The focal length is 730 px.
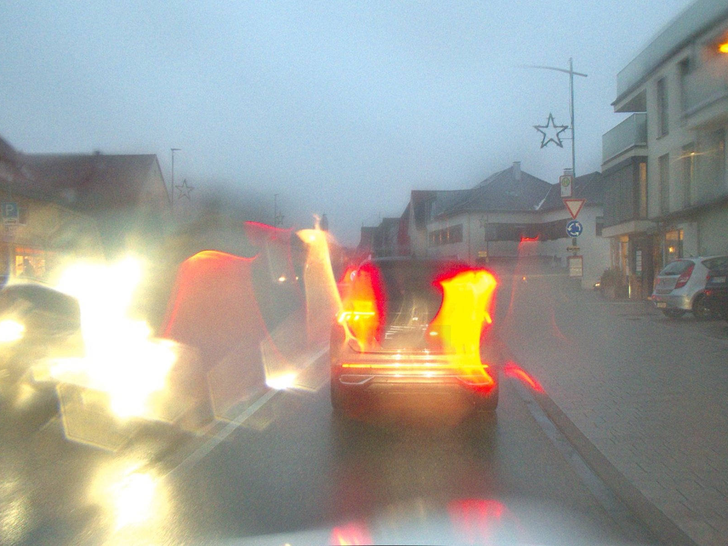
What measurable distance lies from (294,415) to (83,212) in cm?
6748

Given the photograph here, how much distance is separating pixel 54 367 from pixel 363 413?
11.1 ft

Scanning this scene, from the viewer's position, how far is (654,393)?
8.48 meters

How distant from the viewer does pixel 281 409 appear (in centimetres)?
797

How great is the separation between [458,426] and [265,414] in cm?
204

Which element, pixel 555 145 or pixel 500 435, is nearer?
pixel 500 435

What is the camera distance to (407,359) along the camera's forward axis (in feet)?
23.6

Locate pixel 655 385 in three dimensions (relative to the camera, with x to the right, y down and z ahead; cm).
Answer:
(357, 131, 891)

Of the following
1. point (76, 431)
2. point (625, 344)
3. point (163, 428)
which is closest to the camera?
point (163, 428)

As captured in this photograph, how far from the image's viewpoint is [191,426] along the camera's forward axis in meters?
7.20

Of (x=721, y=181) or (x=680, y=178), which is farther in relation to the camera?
(x=680, y=178)

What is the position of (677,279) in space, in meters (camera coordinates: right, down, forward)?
(7.36, 0.14, 17.06)

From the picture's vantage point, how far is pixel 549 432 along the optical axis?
6949 millimetres

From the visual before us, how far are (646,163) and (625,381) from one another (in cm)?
2531

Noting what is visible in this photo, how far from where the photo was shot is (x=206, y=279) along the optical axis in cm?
1095

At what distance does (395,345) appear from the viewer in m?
7.21

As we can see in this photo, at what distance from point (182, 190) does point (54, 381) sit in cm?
3861

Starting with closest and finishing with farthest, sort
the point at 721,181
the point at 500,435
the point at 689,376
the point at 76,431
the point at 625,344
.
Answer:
1. the point at 500,435
2. the point at 76,431
3. the point at 689,376
4. the point at 625,344
5. the point at 721,181

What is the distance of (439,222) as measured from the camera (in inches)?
282

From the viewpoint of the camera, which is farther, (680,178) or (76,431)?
(680,178)

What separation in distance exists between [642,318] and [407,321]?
13027 millimetres

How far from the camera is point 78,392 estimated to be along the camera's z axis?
7.96 m

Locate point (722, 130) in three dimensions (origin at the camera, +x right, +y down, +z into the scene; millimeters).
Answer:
(12596, -4759, 25474)
